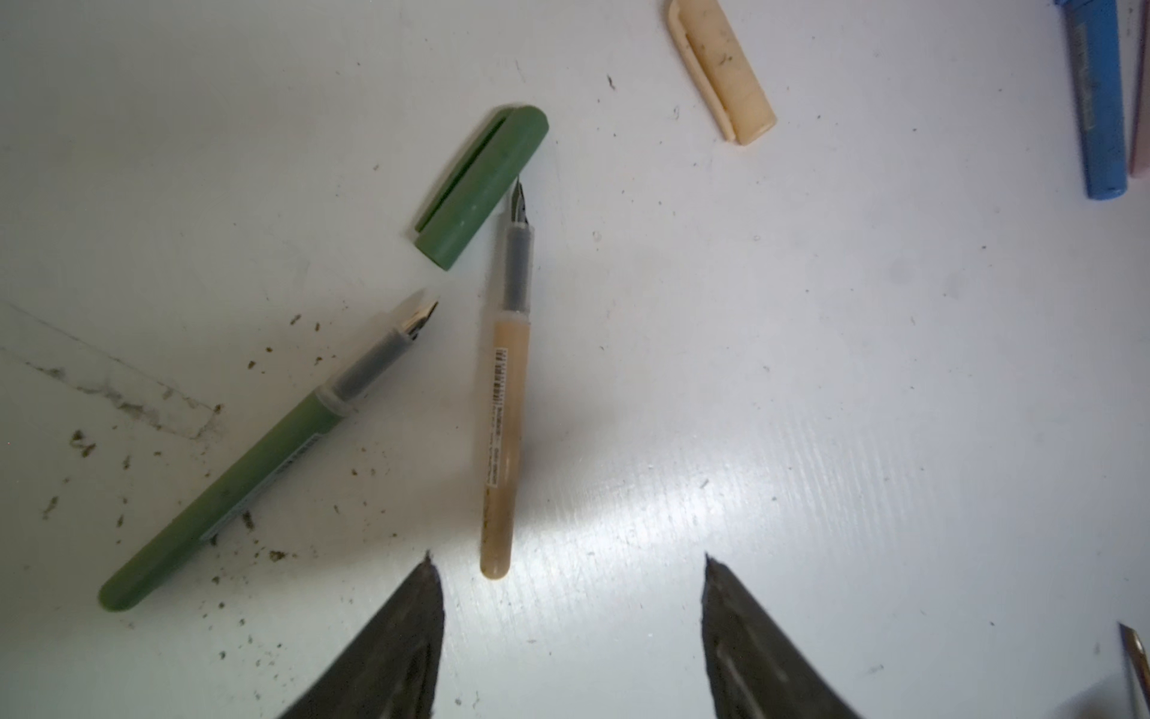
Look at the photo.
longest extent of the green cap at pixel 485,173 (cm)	5.7
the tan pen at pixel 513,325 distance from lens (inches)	5.4
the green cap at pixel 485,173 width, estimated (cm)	1.8
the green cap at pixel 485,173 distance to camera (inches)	5.0
